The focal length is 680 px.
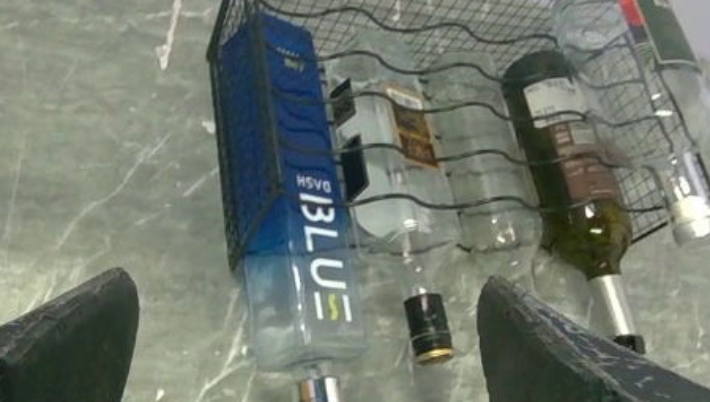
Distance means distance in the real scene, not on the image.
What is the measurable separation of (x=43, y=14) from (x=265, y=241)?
27.8 cm

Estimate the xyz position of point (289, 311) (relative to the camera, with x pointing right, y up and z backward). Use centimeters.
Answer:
(-4.3, -7.2, -44.4)

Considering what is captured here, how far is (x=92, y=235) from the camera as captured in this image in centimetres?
48.9

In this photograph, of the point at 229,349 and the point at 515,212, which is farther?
the point at 515,212

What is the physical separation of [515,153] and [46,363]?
1.881 ft

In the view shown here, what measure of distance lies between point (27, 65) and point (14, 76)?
0.014 meters

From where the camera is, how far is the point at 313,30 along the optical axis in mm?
654

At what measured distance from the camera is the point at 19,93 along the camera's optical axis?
51.4 cm

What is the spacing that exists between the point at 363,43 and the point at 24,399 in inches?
20.18

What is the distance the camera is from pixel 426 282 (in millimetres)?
512

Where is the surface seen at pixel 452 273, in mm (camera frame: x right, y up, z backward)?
(84, -63, -599)

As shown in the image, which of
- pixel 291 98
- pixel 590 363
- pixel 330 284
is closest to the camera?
pixel 590 363

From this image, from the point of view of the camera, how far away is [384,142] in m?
0.529

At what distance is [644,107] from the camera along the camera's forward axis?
517mm

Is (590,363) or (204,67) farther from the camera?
(204,67)

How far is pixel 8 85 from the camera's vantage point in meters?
0.513

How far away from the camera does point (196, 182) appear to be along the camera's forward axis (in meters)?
0.541

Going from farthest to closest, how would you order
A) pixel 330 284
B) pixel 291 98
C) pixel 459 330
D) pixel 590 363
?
1. pixel 459 330
2. pixel 291 98
3. pixel 330 284
4. pixel 590 363

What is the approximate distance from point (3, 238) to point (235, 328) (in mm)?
174

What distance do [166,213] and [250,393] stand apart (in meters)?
0.149

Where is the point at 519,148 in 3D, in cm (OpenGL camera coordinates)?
(15.4, 4.9, -64.2)

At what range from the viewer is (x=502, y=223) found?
1.975 ft

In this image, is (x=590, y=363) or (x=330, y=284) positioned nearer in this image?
(x=590, y=363)
